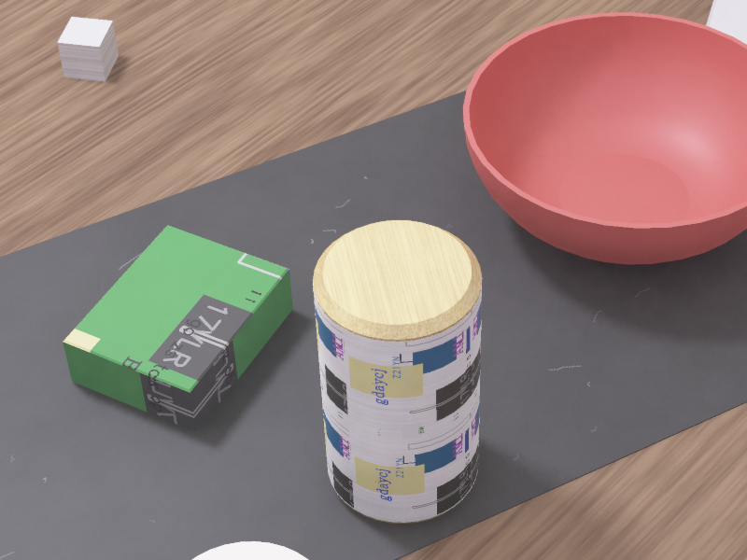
> What's the camera's distance to the box at x=179, y=327? A rough figure will do. Say it as you would aloud.
Seventy-seven centimetres
> how far between the bowl at x=615, y=135 and the block at x=88, y=49
A rough figure will do. Say it as you would aloud.
Twenty-nine centimetres
> I want to know how far the bowl at x=615, y=135 is from the camera. A rough figure will do. Say it as you would aloud.
Eighty-nine centimetres
> What's the depth to the can at x=400, y=369? A rough figure will do. Say it as you would aloud.
Sixty-five centimetres
> What's the camera depth reading for the block at x=88, y=49? A rough figure will do. Say it as you would aloud.
Ninety-three centimetres
> Which lies at a shorter distance from the camera: the point at x=420, y=463 or the point at x=725, y=174?
The point at x=420, y=463
